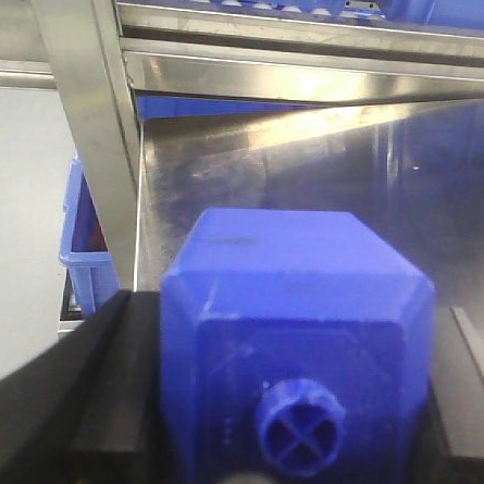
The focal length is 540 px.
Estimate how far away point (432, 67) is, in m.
0.608
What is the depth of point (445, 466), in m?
0.070
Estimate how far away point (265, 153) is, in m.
0.521
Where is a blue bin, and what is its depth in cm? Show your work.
Location: (296, 330)
Opposite edges: (161, 355), (428, 360)
Size in the image = sqrt((428 - 161)^2 + (360 - 355)^2) = 267 px
Actual size ≈ 4.0 cm
Depth = focal length * actual size / size in the image = 540 * 4.0 / 267 = 8.1 cm
